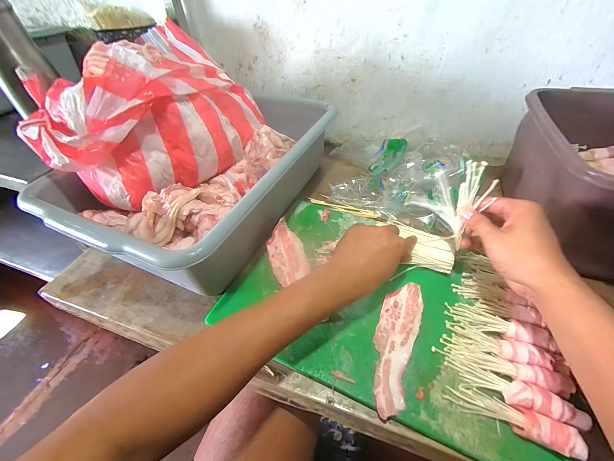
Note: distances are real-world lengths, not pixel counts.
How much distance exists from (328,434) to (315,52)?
1.09 m

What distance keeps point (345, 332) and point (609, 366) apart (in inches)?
9.83

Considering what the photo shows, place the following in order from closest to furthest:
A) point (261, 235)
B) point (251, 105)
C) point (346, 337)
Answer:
point (346, 337), point (261, 235), point (251, 105)

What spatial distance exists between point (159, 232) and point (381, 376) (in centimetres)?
38.7

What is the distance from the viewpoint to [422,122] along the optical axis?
0.66 metres

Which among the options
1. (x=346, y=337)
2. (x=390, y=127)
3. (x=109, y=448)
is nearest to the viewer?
(x=109, y=448)

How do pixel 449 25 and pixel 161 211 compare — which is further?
pixel 449 25

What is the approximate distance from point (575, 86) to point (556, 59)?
0.07m

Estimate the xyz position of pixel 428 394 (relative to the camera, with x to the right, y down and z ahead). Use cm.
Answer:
(14.2, 19.1, 31.3)

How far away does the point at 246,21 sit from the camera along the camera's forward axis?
65.5 centimetres

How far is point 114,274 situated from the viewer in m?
0.47

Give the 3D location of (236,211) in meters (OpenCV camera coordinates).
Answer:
(-0.094, -0.025, 0.360)

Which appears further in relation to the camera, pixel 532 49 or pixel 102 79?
pixel 532 49

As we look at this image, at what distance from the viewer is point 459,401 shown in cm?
30.2

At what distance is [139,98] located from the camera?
0.40 metres

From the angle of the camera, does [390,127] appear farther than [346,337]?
Yes

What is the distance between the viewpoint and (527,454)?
10.73 inches

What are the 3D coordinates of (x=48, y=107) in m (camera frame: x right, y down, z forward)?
(-0.386, -0.184, 0.406)

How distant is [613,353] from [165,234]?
0.54m

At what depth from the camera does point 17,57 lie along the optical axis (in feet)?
1.54

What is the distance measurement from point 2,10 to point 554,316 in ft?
2.87

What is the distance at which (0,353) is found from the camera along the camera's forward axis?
108.7 cm

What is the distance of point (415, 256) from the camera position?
0.43 m
